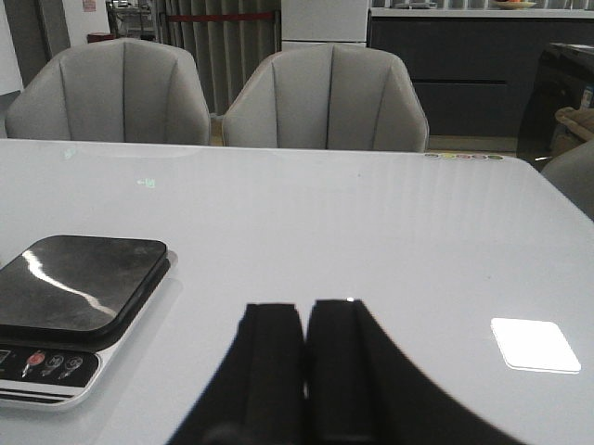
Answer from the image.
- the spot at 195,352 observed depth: 37.3 centimeters
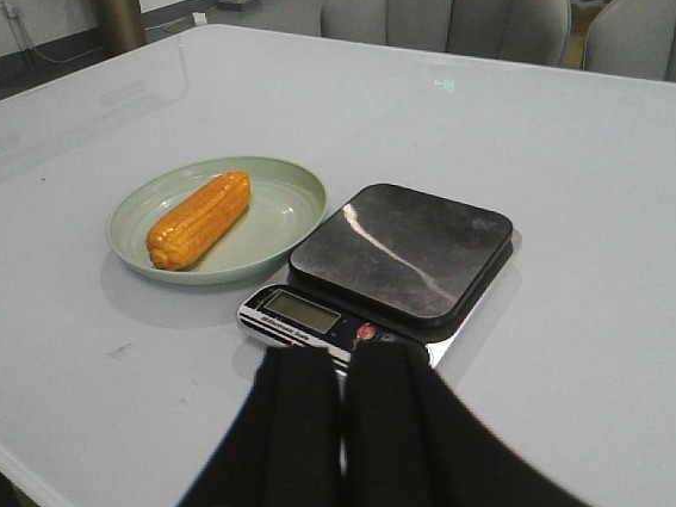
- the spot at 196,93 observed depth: 85.1 centimeters
